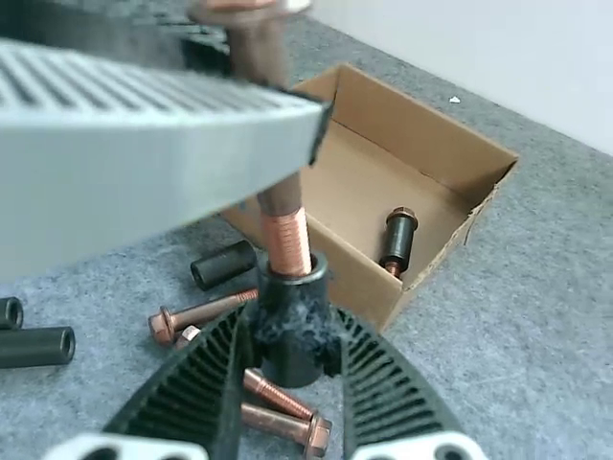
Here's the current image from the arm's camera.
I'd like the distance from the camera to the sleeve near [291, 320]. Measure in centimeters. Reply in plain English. The distance between the lens and the sleeve near [291, 320] is 10.3 cm.
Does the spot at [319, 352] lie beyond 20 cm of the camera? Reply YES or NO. NO
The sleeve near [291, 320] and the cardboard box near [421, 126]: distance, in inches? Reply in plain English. The Euclidean distance from the sleeve near [291, 320] to the cardboard box near [421, 126] measures 9.8 in.
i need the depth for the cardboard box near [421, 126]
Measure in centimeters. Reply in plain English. Measured from the camera, the cardboard box near [421, 126] is 31.6 cm away.
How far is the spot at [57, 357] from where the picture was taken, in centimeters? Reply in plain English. The spot at [57, 357] is at a depth of 20.2 cm.
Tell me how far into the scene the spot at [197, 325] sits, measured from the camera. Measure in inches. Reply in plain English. The z-distance from the camera to the spot at [197, 325] is 9.0 in.
